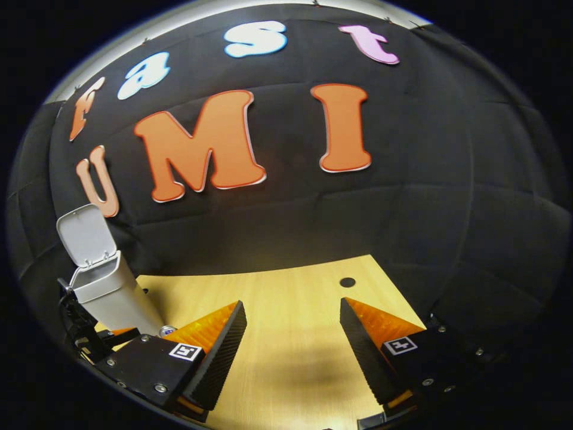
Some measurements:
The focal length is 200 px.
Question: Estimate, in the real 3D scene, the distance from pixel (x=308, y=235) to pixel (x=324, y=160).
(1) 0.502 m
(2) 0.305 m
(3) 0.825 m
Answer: 2

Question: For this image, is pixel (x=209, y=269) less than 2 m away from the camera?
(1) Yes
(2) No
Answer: 1

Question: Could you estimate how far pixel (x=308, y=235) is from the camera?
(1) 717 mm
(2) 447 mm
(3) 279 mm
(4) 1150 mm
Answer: 1

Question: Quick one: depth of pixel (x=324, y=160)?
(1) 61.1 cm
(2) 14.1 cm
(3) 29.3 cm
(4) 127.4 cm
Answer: 1

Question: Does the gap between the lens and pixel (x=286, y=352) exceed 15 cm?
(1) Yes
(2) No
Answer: 1

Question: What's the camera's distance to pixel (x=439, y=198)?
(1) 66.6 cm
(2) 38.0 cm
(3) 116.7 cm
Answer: 1

